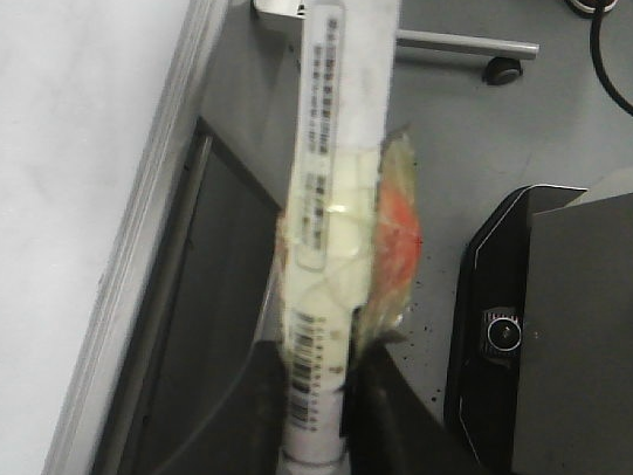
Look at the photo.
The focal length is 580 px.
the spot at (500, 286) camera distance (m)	0.928
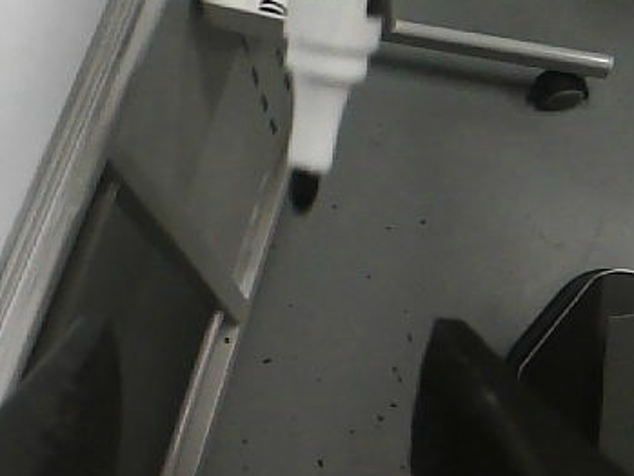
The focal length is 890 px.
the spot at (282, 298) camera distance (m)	1.113
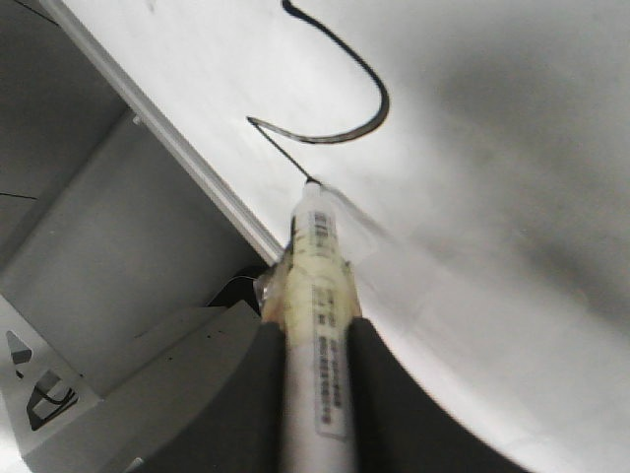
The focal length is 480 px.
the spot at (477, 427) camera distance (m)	0.200
